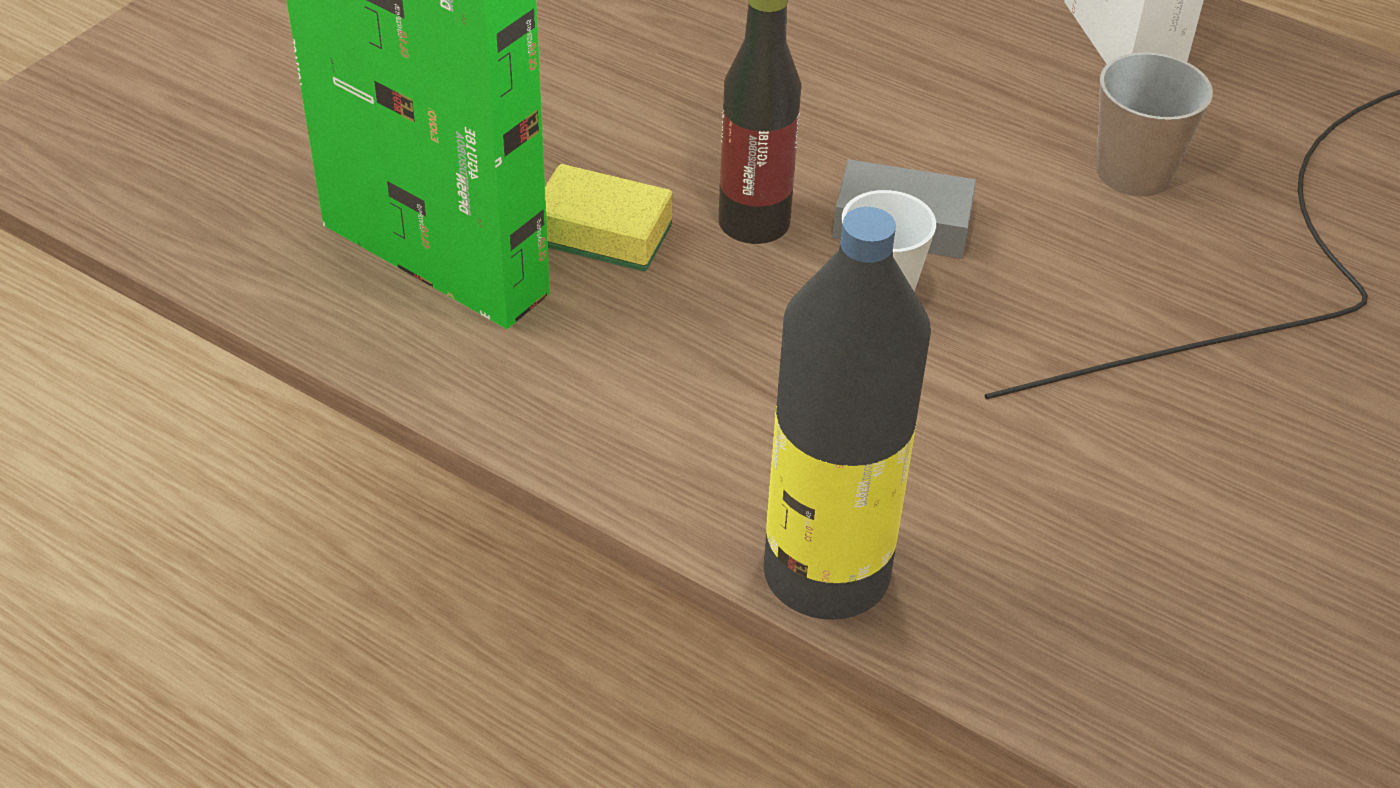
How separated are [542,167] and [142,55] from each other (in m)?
0.51

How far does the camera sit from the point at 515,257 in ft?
4.45

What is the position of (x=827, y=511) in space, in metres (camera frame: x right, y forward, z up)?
(0.080, 1.132, -0.074)

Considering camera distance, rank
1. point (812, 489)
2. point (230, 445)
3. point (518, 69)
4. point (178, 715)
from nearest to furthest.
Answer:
point (812, 489) → point (518, 69) → point (178, 715) → point (230, 445)

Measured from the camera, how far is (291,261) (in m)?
1.45

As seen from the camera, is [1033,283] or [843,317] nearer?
[843,317]

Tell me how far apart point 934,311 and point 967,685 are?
0.36 metres

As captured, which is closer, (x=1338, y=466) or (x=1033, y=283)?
(x=1338, y=466)

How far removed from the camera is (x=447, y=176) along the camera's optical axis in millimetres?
1324

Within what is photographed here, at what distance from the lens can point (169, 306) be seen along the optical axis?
1420mm

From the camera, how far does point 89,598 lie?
6.723 feet

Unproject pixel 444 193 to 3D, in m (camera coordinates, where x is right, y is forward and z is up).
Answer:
(-0.190, 1.340, 0.149)

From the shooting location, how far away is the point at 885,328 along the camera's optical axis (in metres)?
1.04

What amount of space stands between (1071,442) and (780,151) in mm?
319

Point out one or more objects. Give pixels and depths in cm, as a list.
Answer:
- sponge (606, 217): 143.6 cm

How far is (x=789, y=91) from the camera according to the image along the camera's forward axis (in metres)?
1.38

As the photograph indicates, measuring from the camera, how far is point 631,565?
4.154ft

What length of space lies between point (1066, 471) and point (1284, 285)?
291 millimetres
